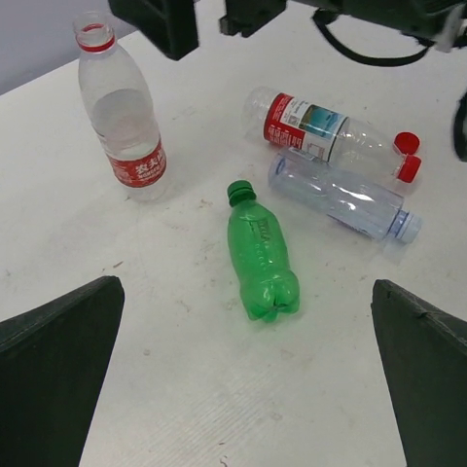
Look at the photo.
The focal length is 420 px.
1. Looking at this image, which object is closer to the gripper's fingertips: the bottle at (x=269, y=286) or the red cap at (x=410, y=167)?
The bottle.
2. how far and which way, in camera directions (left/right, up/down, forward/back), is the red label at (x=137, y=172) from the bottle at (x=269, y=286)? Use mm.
Left 144 mm / up 118 mm / forward 51 mm.
